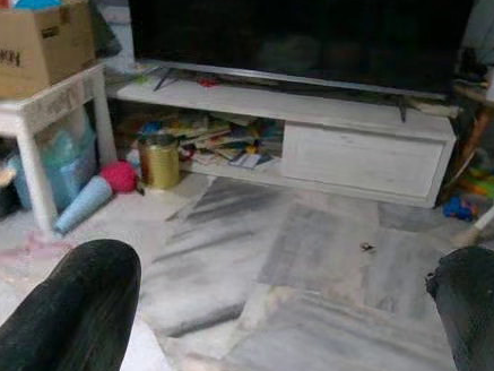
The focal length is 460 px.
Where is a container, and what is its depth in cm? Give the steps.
Location: (158, 147)
Edges: (159, 135), (159, 188)
Apparent span = 188 - 135 = 53 px
Actual span ≈ 18.4 cm
Depth = focal length * actual span / apparent span = 460 * 18.4 / 53 = 159.7 cm
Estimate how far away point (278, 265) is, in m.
1.302
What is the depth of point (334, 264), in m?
1.317
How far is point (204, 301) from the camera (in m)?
1.172
